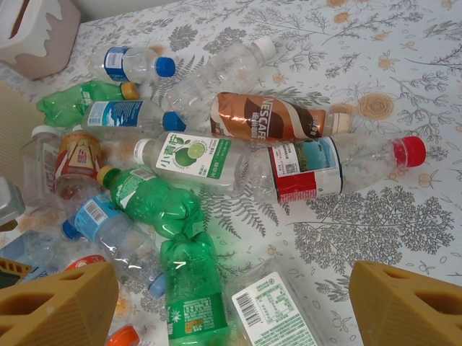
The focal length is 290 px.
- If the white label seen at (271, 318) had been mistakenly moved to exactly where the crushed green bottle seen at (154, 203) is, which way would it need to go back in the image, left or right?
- Right.
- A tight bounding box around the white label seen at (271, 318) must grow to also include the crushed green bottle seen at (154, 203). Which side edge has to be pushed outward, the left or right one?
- Left.
